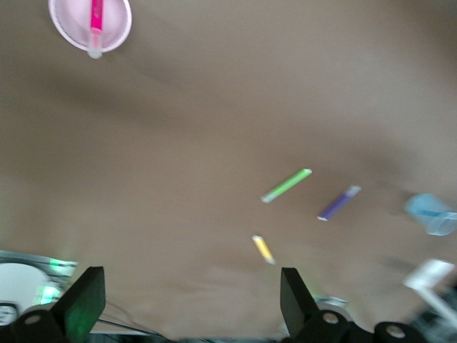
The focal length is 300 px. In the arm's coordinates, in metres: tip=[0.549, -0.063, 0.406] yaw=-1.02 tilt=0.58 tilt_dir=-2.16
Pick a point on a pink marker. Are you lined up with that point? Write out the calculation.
Pink marker: at (95, 52)
Going straight down, the gripper lands at: (139, 63)
Offset right in the picture ≈ -0.055 m
Offset up in the picture ≈ 0.049 m
Picture right, in the arm's axes = (cos(yaw), sin(yaw)) = (cos(-1.02), sin(-1.02)) = (0.523, -0.852)
Picture up, in the arm's axes = (-sin(yaw), cos(yaw)) = (0.852, 0.523)
Move = offset right * picture right + offset up * picture up = -0.055 * (0.523, -0.852) + 0.049 * (0.852, 0.523) = (0.013, 0.072) m
Target = tip + move = (0.549, -0.063) + (0.013, 0.072) = (0.562, 0.009) m
Distance to move = sqrt(0.013^2 + 0.072^2) = 0.073 m
Lined up (within 0.02 m)? 0.073 >= 0.02, so no
